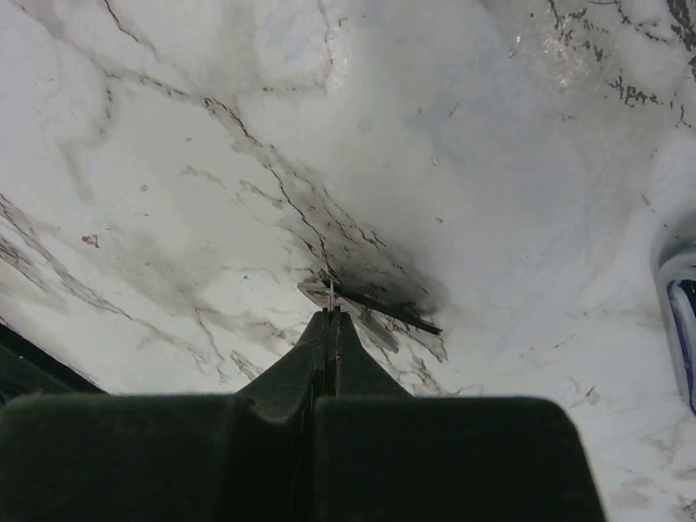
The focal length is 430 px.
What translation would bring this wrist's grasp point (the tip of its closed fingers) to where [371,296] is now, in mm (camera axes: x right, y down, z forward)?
(14, -7, 17)

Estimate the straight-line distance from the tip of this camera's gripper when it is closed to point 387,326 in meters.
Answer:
0.034

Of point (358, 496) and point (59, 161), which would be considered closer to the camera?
point (358, 496)

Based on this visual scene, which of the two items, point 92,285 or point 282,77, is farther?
point 92,285

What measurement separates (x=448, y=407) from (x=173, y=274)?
16.4 centimetres

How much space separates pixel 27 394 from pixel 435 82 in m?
0.326

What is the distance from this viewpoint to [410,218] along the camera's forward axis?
139 millimetres

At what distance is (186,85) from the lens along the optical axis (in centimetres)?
12.1

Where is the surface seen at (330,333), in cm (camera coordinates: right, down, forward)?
(-0.6, 1.9, 11.9)

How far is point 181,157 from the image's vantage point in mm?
137

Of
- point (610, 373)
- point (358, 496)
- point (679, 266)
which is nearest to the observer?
point (358, 496)

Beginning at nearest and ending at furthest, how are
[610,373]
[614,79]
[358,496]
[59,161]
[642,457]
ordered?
1. [358,496]
2. [614,79]
3. [59,161]
4. [610,373]
5. [642,457]

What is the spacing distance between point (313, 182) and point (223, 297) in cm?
7.4

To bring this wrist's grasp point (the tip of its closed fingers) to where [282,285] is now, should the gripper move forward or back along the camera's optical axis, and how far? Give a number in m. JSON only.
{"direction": "forward", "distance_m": 0.021}

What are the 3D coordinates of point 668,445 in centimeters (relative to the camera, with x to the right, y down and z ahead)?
(15.1, 8.7, 20.1)

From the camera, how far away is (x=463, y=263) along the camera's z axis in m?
0.148

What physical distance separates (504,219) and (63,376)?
27.1cm

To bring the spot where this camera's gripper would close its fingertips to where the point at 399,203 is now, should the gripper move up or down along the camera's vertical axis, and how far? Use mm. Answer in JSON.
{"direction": "up", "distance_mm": 38}

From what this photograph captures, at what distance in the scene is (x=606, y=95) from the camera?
0.104 meters

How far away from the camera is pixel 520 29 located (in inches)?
3.86

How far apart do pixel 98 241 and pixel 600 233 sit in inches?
7.21

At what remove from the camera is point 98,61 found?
0.120 meters

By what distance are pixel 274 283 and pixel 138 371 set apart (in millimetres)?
122

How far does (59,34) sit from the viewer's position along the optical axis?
117 millimetres

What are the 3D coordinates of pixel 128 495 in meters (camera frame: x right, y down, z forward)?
(-0.015, 0.016, 0.029)

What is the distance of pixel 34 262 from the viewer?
187mm

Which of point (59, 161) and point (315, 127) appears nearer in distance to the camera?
point (315, 127)
